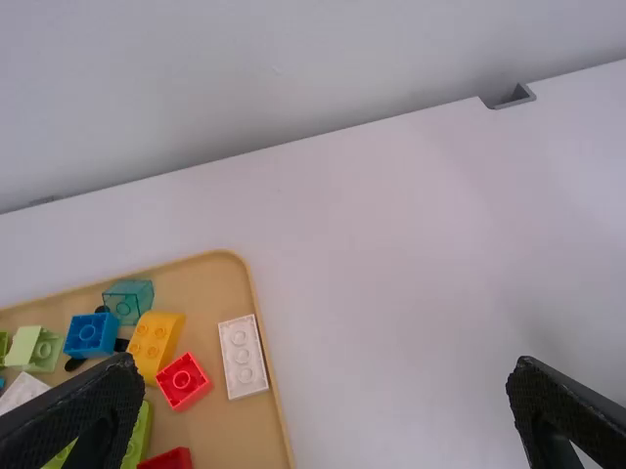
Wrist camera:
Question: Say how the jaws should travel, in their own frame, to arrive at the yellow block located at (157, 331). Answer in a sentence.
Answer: You'd move 14 cm to the left, 14 cm down and 18 cm forward.

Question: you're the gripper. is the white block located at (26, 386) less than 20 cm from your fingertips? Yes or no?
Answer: No

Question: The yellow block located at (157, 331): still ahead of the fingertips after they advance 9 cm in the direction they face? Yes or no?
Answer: Yes

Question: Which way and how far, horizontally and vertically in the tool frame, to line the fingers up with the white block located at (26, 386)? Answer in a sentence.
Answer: In the gripper's frame, pointing the fingers straight at the white block located at (26, 386) calls for a shift of 24 cm to the left and 17 cm down.

